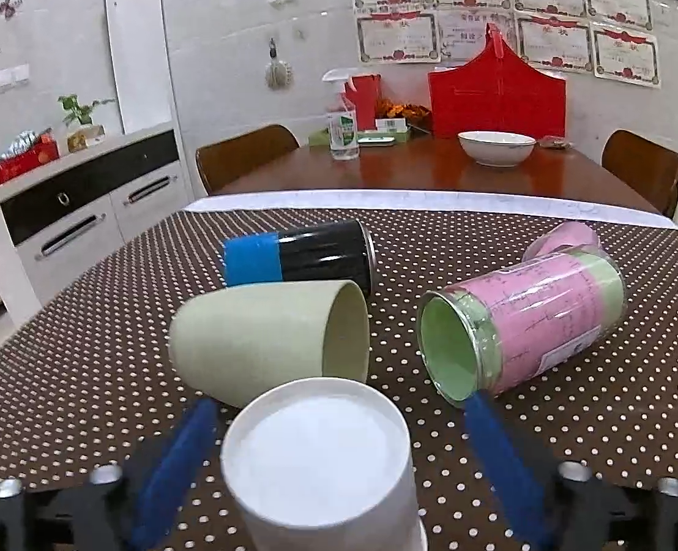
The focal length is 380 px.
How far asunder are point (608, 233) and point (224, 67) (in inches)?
57.02

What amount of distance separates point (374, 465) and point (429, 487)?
0.099 metres

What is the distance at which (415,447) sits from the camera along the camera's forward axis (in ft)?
0.605

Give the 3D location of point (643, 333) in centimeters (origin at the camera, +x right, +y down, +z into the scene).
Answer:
(24.3, 4.2, 22.6)

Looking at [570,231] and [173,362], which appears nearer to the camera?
[173,362]

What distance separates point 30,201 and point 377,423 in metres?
1.235

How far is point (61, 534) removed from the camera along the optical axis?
0.162 ft

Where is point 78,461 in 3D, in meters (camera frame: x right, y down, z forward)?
(-0.171, 0.118, 0.179)

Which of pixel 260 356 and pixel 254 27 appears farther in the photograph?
pixel 254 27

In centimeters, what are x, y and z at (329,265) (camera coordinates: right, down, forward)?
(-0.7, -0.7, 27.7)

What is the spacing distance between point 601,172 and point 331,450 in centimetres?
85.7

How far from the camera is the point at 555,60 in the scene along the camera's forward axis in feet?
3.175

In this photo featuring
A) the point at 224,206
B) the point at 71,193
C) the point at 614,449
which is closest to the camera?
the point at 614,449

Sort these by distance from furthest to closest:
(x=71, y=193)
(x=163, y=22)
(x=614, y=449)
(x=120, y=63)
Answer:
(x=120, y=63) > (x=163, y=22) > (x=71, y=193) > (x=614, y=449)

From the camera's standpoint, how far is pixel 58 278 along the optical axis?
0.976 m

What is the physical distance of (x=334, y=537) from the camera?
7.6 centimetres

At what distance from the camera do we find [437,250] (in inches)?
15.07

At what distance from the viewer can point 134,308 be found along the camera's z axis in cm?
34.0

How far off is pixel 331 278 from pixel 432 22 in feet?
3.906

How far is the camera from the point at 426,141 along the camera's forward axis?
982 mm

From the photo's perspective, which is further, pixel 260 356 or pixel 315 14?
pixel 315 14

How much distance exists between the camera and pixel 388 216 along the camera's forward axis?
483 millimetres

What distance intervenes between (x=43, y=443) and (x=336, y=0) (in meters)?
1.424
